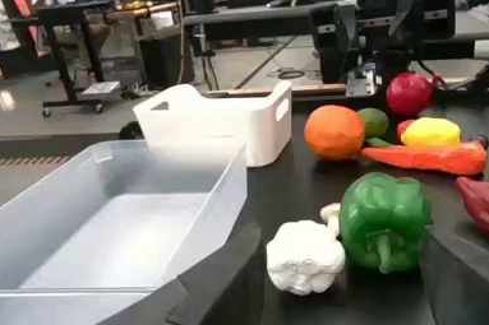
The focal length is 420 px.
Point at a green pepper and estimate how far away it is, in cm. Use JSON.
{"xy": [384, 219], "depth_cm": 30.4}
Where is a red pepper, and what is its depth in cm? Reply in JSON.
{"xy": [458, 159], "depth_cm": 46.4}
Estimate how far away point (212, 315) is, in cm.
6.4
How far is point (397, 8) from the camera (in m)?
0.504
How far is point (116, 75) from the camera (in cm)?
521.5
